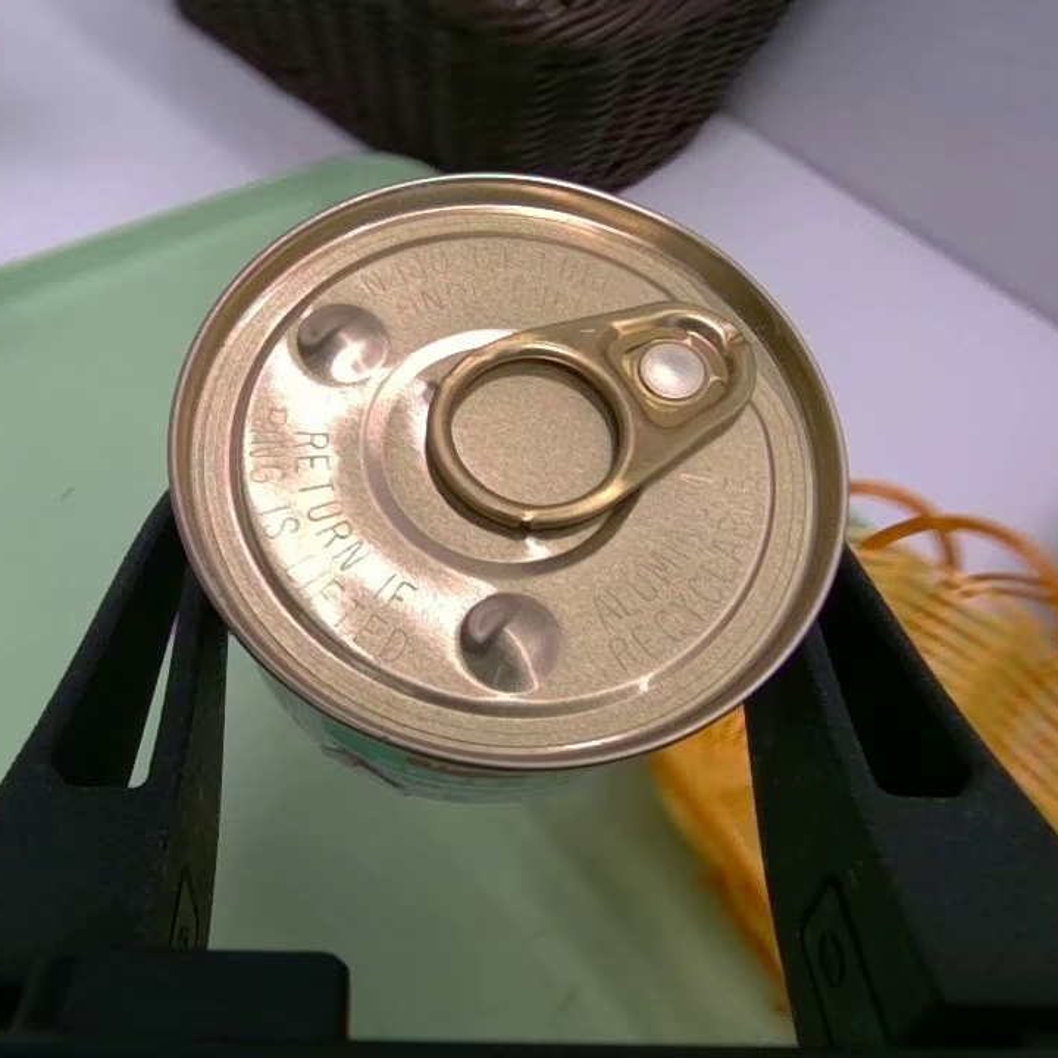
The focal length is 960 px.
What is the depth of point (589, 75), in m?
0.293
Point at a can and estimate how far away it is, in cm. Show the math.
Position in the image: (506, 463)
Edges: (189, 553), (827, 394)
Apparent size = √((827 - 189)² + (553 - 394)²) = 658 px
Physical size ≈ 6.7 cm
Depth = focal length × physical size / apparent size = 960 × 6.7 / 658 = 9.8 cm
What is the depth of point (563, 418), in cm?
9.7
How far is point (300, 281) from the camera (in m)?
0.104
